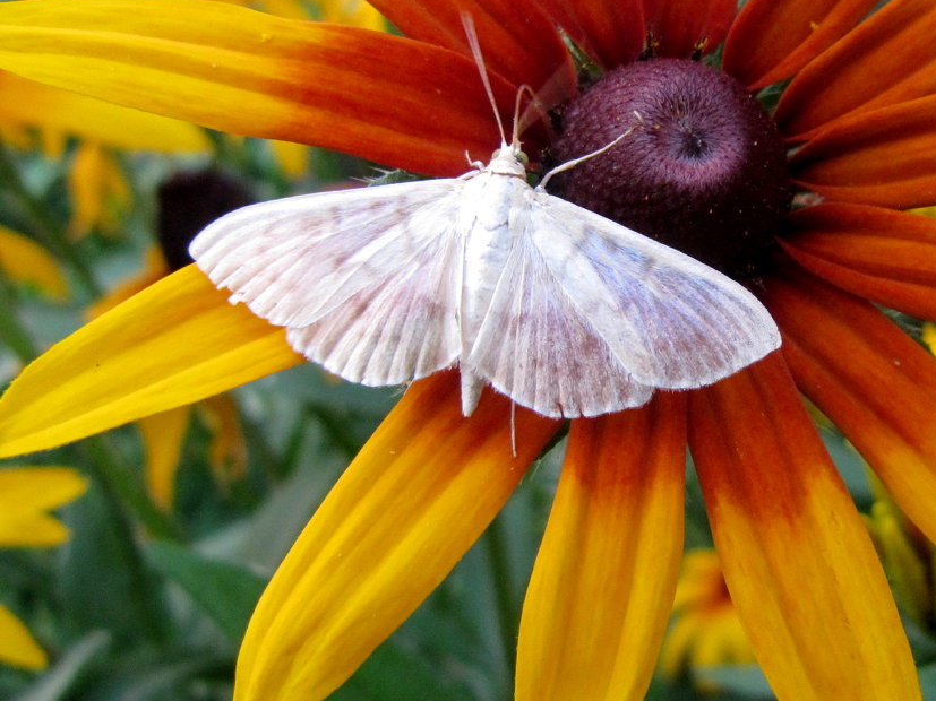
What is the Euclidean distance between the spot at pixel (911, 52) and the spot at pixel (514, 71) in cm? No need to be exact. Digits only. 3
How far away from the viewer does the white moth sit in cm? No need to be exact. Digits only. 12
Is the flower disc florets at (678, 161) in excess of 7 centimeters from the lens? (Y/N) Y
